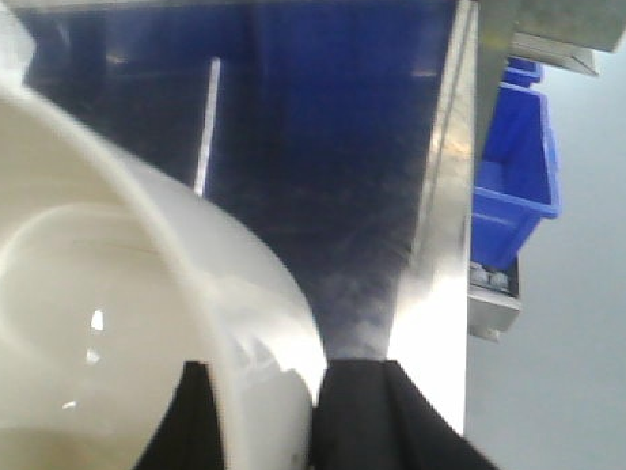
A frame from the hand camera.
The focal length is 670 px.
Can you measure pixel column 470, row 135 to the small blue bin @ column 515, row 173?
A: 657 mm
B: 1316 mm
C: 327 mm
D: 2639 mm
A
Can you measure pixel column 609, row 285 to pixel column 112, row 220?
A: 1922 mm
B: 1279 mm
B
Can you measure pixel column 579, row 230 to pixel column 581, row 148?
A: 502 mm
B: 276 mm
B
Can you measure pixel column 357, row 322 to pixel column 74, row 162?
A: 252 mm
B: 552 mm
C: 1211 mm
A
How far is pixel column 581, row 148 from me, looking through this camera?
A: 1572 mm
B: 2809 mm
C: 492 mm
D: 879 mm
A
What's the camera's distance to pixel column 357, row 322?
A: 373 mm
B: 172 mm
A
